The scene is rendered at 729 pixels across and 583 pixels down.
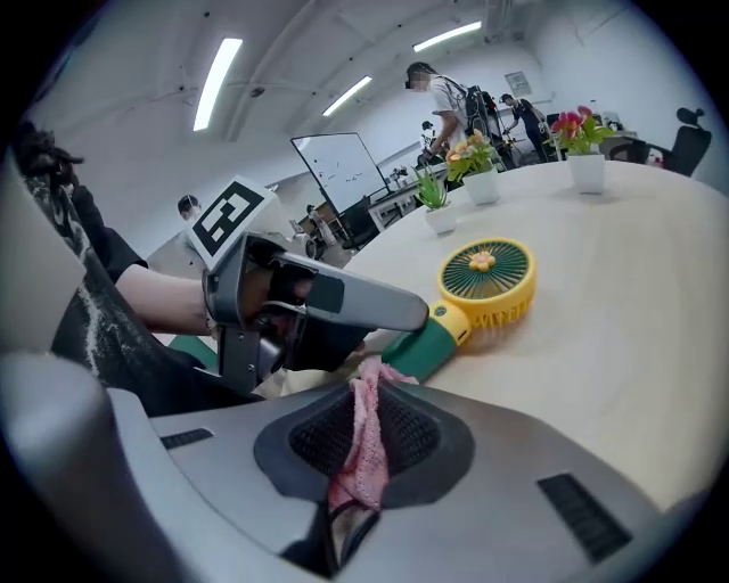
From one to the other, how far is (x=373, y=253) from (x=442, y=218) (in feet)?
0.65

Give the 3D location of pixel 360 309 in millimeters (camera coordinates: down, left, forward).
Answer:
(8, 5, 100)

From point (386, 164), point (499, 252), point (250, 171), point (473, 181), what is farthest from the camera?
point (386, 164)

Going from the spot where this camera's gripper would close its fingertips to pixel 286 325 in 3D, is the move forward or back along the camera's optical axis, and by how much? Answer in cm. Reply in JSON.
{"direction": "forward", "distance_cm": 2.3}

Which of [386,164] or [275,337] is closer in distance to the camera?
[275,337]

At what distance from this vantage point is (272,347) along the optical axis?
109 mm

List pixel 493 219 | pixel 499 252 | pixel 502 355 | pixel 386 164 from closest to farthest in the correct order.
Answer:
pixel 502 355
pixel 499 252
pixel 493 219
pixel 386 164

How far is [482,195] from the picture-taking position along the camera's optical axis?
30.4 centimetres

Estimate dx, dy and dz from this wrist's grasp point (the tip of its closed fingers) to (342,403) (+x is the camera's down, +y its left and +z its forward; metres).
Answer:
(0.004, 0.007, -0.025)

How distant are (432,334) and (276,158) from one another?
16.967 ft

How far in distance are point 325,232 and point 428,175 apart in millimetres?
4500

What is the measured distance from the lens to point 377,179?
90.99 inches

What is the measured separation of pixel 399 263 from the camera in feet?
0.98

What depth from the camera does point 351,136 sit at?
1.92 m

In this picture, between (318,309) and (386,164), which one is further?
(386,164)

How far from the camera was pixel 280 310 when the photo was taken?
0.12 meters

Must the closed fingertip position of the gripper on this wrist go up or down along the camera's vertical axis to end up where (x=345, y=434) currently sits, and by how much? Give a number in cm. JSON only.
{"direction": "down", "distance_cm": 2.8}

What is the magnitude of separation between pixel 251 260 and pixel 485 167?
423mm

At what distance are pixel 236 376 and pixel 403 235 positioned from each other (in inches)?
16.80

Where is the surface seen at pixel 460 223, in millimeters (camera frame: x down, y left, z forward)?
(-140, -180, 299)

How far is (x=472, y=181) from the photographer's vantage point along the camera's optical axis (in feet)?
0.97

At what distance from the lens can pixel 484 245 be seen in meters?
0.14

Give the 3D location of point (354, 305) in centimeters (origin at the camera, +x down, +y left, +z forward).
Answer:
(0.6, 0.8, 10.0)

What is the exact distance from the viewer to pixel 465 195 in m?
0.44

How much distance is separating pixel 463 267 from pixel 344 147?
258.3 centimetres

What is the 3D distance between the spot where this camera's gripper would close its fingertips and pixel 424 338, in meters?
0.05

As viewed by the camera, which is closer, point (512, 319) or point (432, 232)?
point (512, 319)
